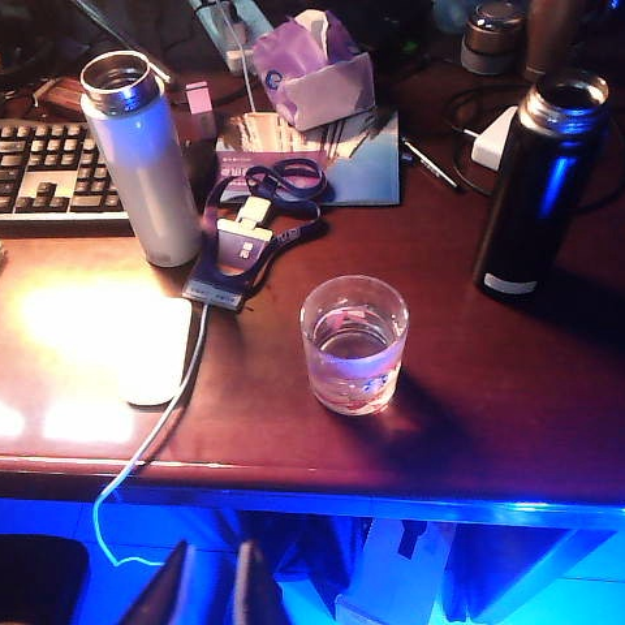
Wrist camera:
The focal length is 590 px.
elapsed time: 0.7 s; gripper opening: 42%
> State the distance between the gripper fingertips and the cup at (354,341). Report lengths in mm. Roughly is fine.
380
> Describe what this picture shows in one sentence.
A cluttered reddish-brown desk holds a clear glass of liquid, open bottles, a keyboard and a lanyard with a badge, with the tips of a gripper at the bottom edge.
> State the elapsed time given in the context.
0.7 s
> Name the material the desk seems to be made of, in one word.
Wood
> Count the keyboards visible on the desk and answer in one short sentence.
There is one keyboard on the desk.
